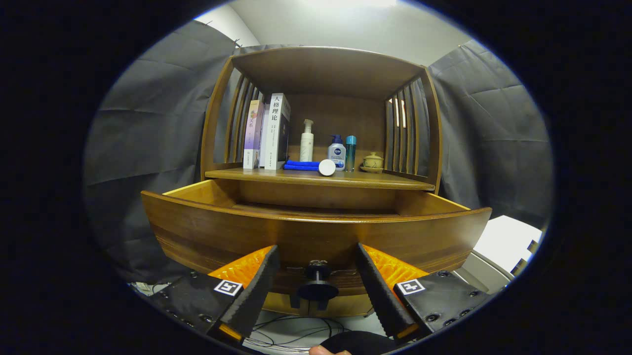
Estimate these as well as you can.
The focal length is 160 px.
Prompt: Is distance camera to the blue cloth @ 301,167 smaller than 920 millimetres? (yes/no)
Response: Yes.

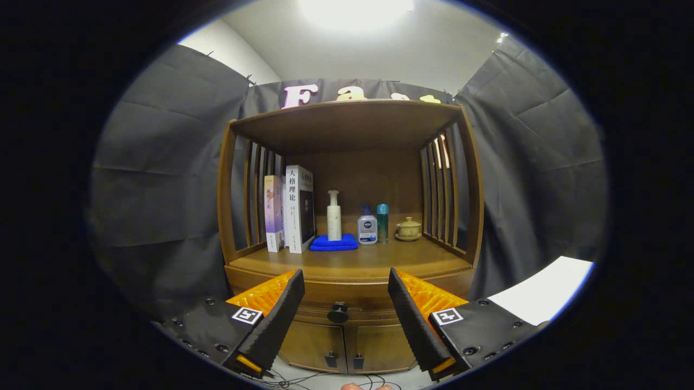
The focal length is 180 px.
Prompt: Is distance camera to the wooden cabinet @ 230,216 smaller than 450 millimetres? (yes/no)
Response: Yes.

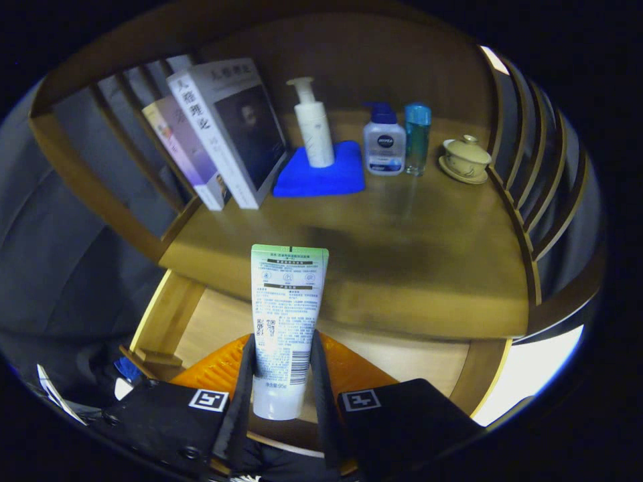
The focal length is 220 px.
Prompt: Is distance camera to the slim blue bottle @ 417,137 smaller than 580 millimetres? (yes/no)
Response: Yes.

